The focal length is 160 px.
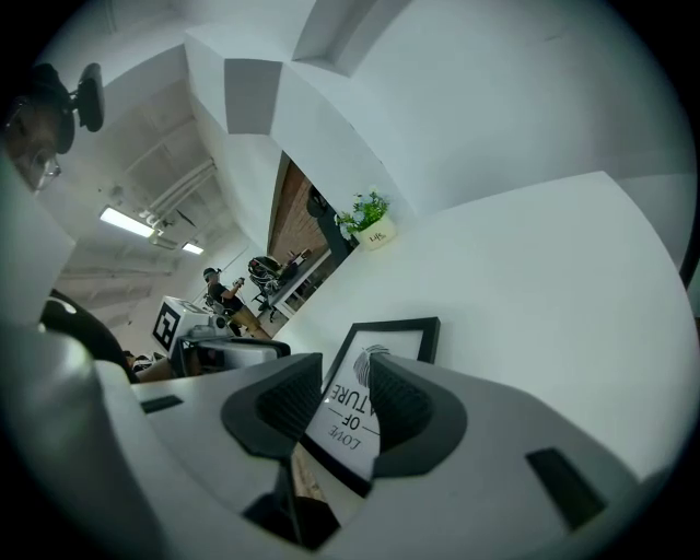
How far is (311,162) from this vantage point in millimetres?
635

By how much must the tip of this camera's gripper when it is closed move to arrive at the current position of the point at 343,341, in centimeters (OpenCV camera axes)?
(-0.3, 6.0, 16.5)

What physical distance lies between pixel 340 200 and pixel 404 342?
26.84 inches

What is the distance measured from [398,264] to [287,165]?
1123 millimetres

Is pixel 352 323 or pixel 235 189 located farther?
pixel 235 189

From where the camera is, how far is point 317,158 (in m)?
0.591

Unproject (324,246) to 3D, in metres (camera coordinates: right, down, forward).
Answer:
(-0.272, -0.310, 1.725)

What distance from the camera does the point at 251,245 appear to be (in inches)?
188.35

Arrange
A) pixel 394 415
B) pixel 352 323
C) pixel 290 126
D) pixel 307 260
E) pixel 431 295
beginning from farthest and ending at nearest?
pixel 307 260, pixel 290 126, pixel 352 323, pixel 431 295, pixel 394 415

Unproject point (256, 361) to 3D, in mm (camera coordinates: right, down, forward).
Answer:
(-107, 98, 163)

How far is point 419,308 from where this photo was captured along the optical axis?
0.234m

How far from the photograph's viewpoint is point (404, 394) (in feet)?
0.230

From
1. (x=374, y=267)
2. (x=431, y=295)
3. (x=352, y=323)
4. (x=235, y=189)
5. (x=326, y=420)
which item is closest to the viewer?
(x=326, y=420)

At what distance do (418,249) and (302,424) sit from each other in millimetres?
375

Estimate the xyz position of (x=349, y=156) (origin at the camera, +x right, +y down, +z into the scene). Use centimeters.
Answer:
(-0.2, -40.8, 49.7)

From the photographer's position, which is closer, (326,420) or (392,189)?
(326,420)

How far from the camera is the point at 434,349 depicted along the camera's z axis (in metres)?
0.166

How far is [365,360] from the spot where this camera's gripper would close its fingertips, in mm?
133

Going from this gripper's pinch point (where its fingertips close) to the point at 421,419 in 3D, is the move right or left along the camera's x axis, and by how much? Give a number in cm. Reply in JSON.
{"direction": "right", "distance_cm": 3.7}

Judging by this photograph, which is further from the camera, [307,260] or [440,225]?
[307,260]

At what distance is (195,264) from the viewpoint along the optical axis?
13.525 ft

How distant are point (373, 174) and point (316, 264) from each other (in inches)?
44.01

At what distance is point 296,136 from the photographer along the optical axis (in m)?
0.554

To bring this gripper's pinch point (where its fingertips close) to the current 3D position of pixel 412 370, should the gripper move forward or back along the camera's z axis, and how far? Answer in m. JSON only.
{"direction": "back", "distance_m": 0.028}

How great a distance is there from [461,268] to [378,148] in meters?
0.439

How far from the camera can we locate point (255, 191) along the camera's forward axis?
1550 millimetres

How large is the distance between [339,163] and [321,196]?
0.372 metres
